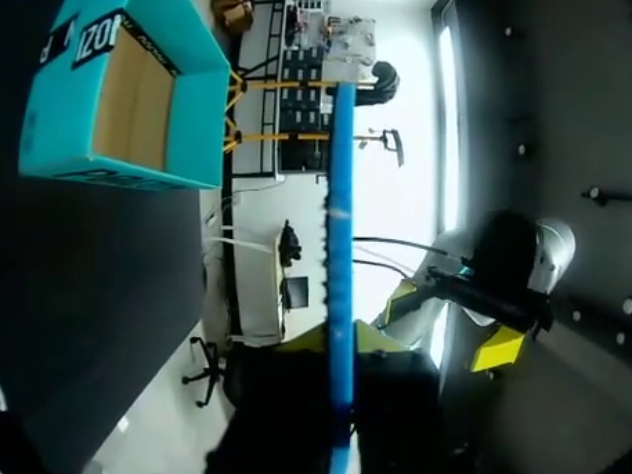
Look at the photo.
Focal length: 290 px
Question: Tell me which of the point at x=108, y=286 and the point at x=188, y=343 is more distant from the lens. Tell me briefly.
Answer: the point at x=188, y=343

Question: How far into the scene is the point at x=317, y=144, counting from the camera in feet? Tell me briefly.
Answer: It's about 8.5 feet away.

Question: What's the additional depth of the point at x=379, y=155 compared with the point at x=342, y=361 in feet? Tell me briefly.
Answer: By about 9.5 feet.

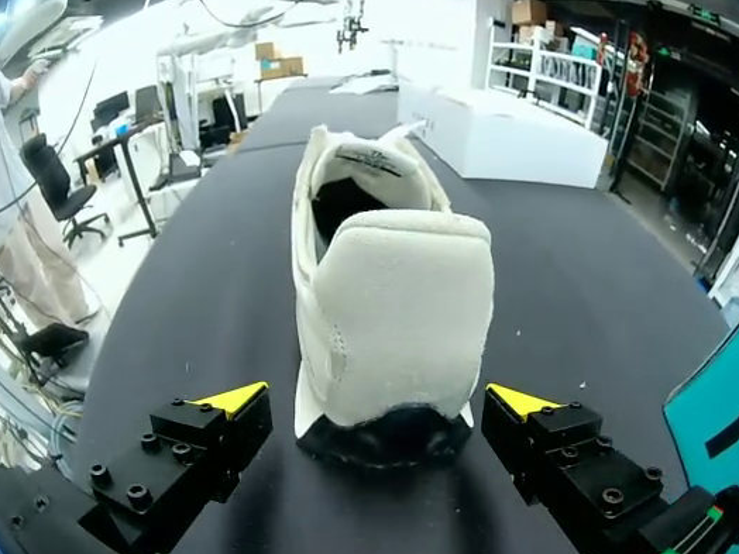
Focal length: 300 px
Question: Tell me which of the point at x=522, y=213 and the point at x=447, y=470 is more distant from the lens. Tell me briefly.
Answer: the point at x=522, y=213

Question: How far into the scene is the point at x=208, y=416, counting from the camera in feet? Tell me briefly.
Answer: It's about 0.2 feet away.

Question: What's the additional depth of the point at x=484, y=217 compared with the point at x=413, y=193 in feet? Tell me briefly.
Answer: By about 0.5 feet.

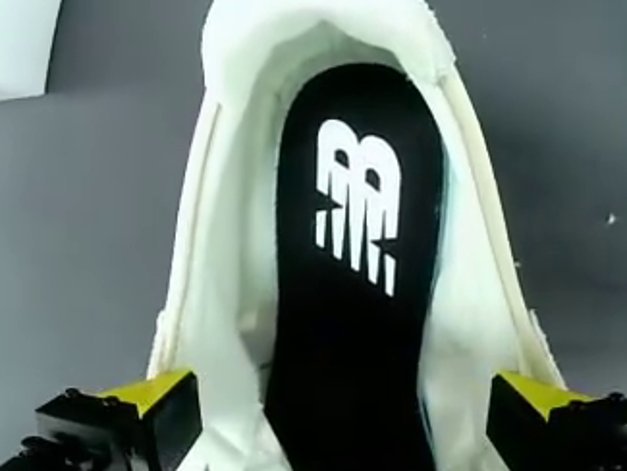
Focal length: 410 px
Question: Tell me which of the point at x=332, y=265 and the point at x=498, y=120 is more distant from the lens. Tell me briefly.
Answer: the point at x=498, y=120

Question: How far into the scene is the point at x=29, y=178, counting from the camera in feet? Tell me briefly.
Answer: It's about 0.6 feet away.

Question: What's the additional depth of the point at x=31, y=363 compared with the point at x=186, y=340 in feet? Tell me briefly.
Answer: By about 0.4 feet.

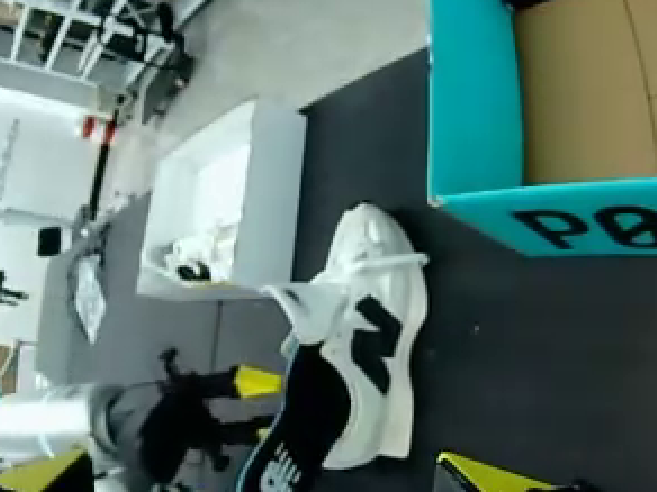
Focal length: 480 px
Question: Tell me which of the point at x=592, y=167 and the point at x=199, y=113 is more distant from the lens. Tell me briefly.
Answer: the point at x=199, y=113

Question: How far into the scene is the point at x=41, y=223, counting from the camera in feet? Tell me briefly.
Answer: It's about 11.7 feet away.

Question: What's the additional depth of the point at x=16, y=84 compared with the point at x=496, y=196 in feet? Tell me briefly.
Answer: By about 12.6 feet.

